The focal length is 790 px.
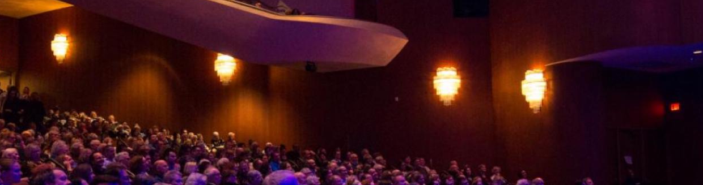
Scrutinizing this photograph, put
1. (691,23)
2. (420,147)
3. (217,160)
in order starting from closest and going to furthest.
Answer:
(217,160)
(691,23)
(420,147)

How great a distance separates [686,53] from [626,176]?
2293 mm

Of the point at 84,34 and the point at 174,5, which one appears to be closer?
the point at 174,5

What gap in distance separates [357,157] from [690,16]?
4.85m

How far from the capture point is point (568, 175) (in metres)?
11.3

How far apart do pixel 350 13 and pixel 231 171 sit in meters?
6.39

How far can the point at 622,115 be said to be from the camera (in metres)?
12.3

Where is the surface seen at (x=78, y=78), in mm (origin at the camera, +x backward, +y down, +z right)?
(-14401, -243, -4962)

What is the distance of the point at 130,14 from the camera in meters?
11.8

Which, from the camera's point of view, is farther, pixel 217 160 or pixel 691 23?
pixel 691 23

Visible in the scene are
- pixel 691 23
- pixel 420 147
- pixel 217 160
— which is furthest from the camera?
pixel 420 147

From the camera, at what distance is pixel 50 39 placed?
14.5 metres

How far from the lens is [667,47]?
417 inches

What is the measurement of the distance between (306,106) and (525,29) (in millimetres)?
3813

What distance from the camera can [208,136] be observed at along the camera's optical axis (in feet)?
45.8

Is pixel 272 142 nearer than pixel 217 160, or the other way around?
pixel 217 160

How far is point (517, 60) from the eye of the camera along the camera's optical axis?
462 inches

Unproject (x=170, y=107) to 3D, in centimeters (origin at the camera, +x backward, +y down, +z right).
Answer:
(-1390, 26, -318)

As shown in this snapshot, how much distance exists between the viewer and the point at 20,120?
12.1 metres

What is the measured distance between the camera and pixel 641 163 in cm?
1257

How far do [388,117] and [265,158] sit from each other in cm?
310

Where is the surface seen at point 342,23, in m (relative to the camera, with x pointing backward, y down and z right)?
(-11.58, -1.00, -0.14)

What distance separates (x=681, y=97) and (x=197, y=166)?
27.2 ft
